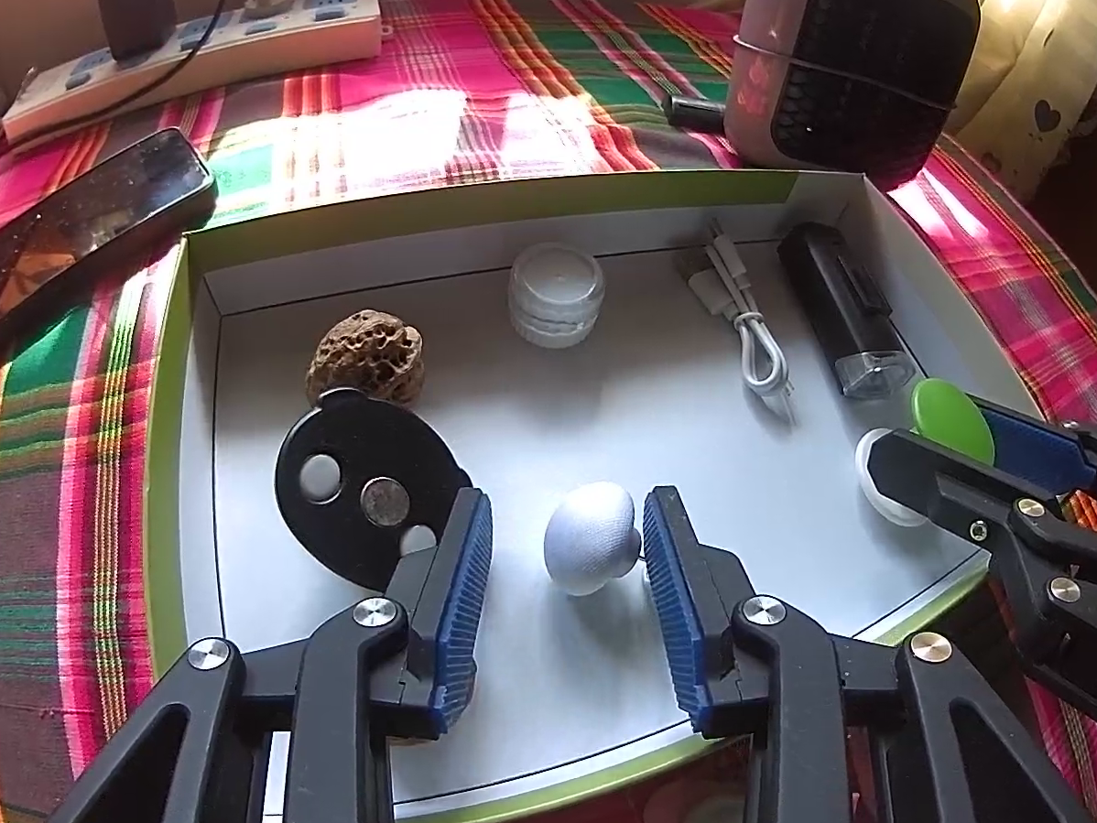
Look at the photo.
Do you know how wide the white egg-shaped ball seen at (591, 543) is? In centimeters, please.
2.1 centimeters
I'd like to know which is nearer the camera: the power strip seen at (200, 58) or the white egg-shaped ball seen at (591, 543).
the white egg-shaped ball
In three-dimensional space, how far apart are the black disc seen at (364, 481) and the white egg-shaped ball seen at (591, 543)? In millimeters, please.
47 millimeters
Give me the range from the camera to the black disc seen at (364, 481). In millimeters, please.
106 millimeters
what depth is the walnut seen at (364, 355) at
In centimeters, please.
12.1 centimeters
